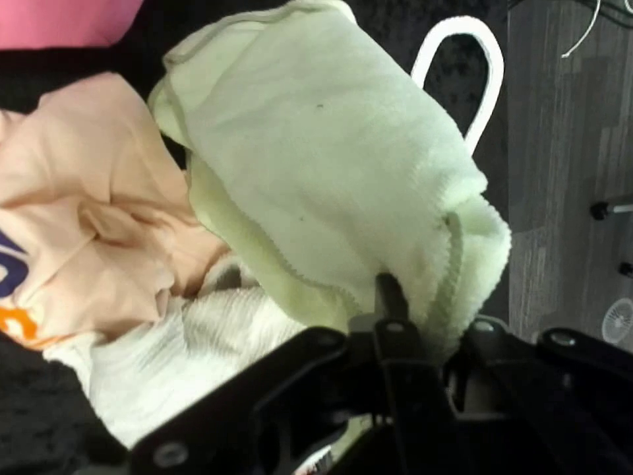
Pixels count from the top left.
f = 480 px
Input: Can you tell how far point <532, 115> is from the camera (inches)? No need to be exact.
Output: It's roughly 67 inches from the lens.
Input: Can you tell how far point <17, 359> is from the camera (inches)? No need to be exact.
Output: It's roughly 14 inches from the lens.
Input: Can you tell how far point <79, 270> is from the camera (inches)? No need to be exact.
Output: It's roughly 11 inches from the lens.
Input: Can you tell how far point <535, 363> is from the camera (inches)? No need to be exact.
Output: It's roughly 4 inches from the lens.
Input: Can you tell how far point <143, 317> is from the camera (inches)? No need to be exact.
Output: It's roughly 12 inches from the lens.
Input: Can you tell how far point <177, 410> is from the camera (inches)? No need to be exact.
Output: It's roughly 13 inches from the lens.
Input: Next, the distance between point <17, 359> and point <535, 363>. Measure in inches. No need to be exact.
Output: Looks like 15 inches.
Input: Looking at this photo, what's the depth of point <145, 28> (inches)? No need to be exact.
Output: Approximately 13 inches.
